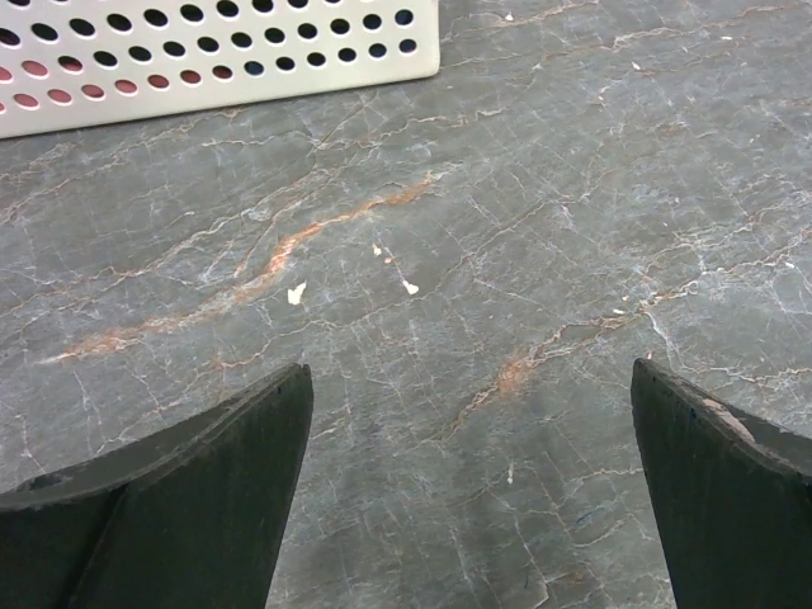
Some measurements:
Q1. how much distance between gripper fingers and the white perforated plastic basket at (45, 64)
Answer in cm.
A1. 24.0

